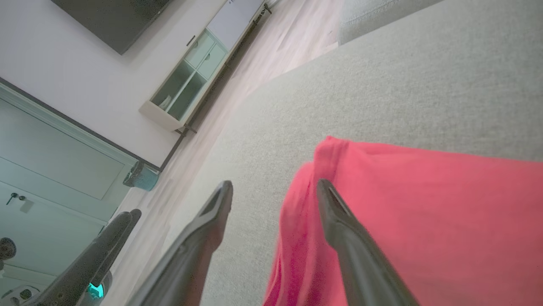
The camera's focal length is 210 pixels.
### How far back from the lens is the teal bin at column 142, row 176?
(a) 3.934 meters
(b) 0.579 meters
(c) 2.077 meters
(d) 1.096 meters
c

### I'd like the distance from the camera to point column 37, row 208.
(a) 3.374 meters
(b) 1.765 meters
b

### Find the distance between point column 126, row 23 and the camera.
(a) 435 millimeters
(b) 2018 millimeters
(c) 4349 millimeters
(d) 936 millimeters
b

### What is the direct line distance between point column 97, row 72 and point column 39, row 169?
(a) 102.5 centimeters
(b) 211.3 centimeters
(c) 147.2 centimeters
a

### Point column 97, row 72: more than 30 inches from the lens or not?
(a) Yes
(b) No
a

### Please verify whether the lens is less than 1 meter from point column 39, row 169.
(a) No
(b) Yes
a

